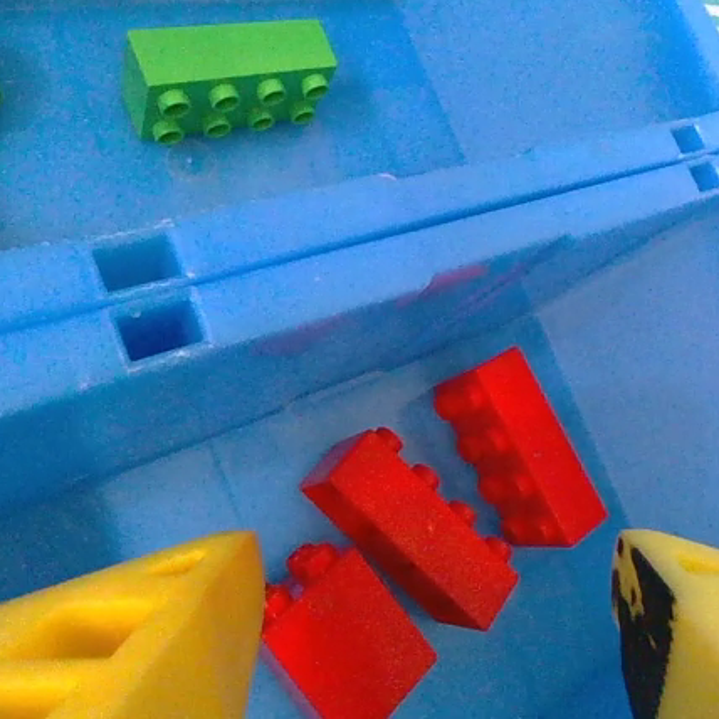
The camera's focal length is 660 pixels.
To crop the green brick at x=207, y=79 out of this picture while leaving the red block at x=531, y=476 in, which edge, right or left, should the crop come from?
left
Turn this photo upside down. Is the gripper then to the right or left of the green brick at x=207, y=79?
left
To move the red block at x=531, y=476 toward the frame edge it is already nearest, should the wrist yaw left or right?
left
